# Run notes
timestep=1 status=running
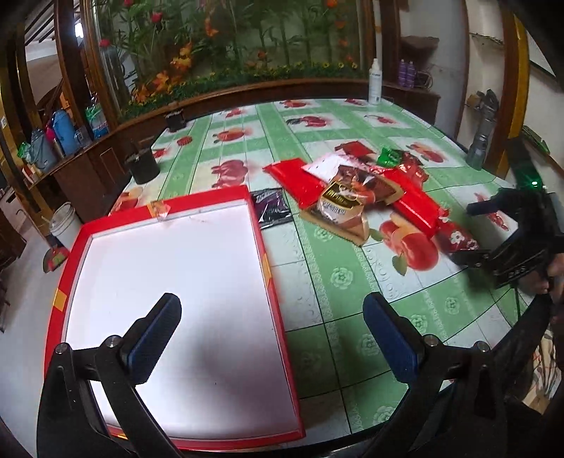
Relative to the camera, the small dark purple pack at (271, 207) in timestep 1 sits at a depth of 25.5 cm.
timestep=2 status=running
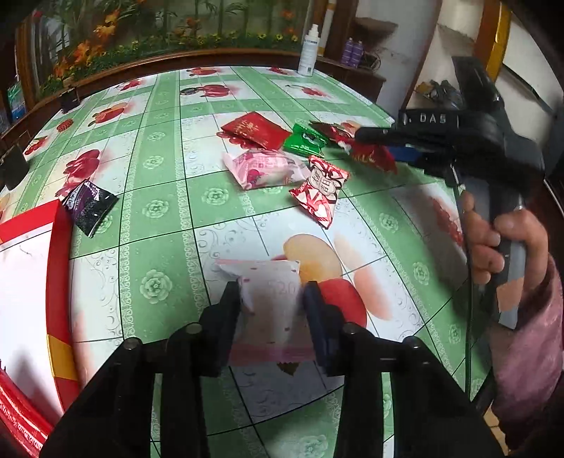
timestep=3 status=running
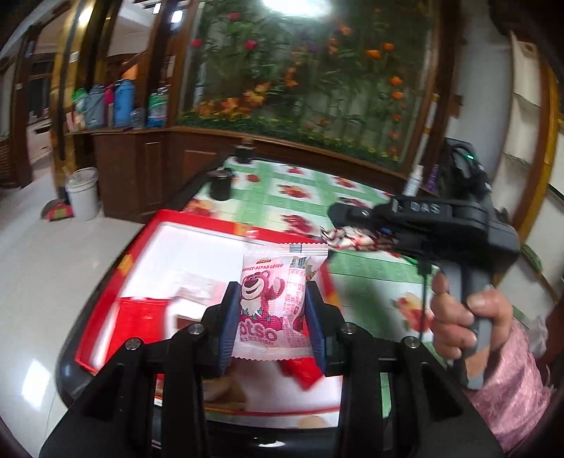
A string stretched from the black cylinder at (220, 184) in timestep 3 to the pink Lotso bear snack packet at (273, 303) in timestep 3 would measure 38.5 cm.
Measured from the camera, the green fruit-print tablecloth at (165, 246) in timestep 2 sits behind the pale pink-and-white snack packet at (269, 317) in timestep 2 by 3.3 cm.
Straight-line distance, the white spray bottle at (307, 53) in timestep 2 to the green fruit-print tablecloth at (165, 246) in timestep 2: 62.5 cm.
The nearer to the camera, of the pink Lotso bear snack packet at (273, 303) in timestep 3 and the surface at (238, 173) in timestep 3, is the pink Lotso bear snack packet at (273, 303) in timestep 3.
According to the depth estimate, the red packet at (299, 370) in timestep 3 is 16.7 cm from the camera.
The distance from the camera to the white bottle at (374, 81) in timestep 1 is 53.8 cm.
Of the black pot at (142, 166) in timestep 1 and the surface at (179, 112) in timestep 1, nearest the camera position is the black pot at (142, 166) in timestep 1.
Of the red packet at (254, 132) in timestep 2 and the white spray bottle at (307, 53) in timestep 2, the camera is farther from the white spray bottle.
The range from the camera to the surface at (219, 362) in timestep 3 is 6.3 cm.
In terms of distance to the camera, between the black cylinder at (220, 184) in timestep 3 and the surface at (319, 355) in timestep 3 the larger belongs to the black cylinder at (220, 184) in timestep 3.
